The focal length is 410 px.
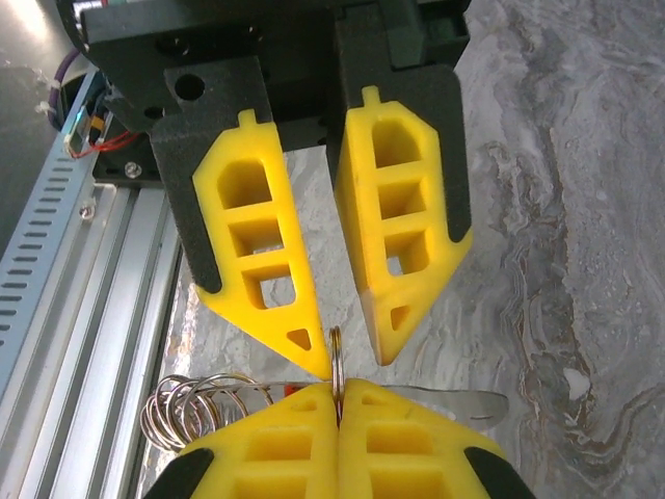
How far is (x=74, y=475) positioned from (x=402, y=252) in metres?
0.262

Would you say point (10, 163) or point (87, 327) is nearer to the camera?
point (87, 327)

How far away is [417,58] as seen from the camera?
90 millimetres

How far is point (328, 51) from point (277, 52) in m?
0.012

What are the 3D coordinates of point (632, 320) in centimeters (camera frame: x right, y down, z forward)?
(23.0, 5.5, 30.9)

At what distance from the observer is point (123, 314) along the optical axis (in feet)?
0.967

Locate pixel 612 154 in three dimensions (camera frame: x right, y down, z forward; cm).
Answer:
(27.1, -9.3, 39.1)

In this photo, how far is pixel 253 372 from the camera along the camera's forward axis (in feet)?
0.910

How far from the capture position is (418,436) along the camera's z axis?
0.070 meters

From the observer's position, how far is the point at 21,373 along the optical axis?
0.271 m

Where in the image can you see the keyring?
[335, 355]

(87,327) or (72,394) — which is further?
(87,327)

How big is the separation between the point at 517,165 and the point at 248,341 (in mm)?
288

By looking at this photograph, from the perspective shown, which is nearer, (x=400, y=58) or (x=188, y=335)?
(x=400, y=58)

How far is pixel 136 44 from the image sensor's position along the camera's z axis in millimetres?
84

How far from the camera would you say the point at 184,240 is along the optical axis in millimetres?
89

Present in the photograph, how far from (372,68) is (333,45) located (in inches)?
0.52

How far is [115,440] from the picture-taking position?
0.256 m
